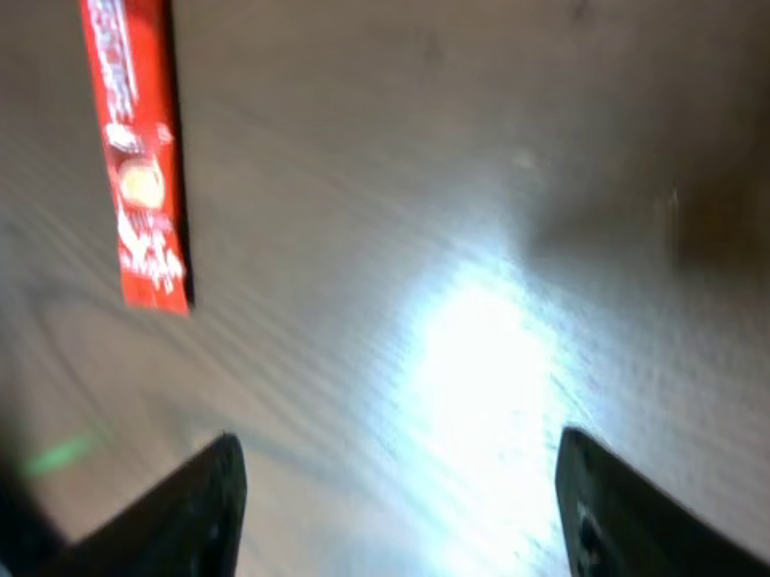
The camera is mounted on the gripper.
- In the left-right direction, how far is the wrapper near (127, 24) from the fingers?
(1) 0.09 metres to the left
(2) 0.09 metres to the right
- (1) 0.09 metres to the left
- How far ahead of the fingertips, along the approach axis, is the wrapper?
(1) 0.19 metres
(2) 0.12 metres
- (2) 0.12 metres
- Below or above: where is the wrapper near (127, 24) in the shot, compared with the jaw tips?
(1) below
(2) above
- (2) above
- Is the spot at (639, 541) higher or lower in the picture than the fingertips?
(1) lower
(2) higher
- (1) lower
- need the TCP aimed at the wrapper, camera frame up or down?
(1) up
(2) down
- (1) up
